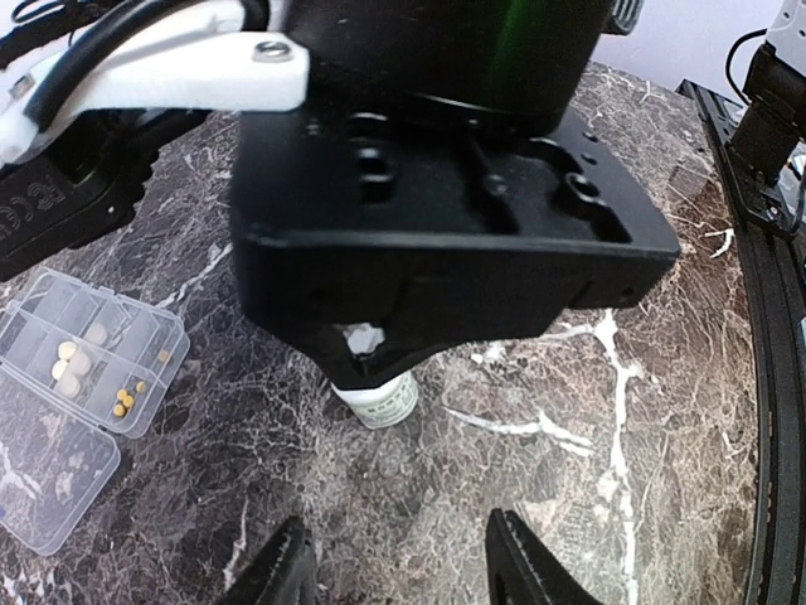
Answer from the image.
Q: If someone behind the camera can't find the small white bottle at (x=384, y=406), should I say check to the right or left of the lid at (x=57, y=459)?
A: Right
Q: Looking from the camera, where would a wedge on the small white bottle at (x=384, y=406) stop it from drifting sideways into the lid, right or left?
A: Left
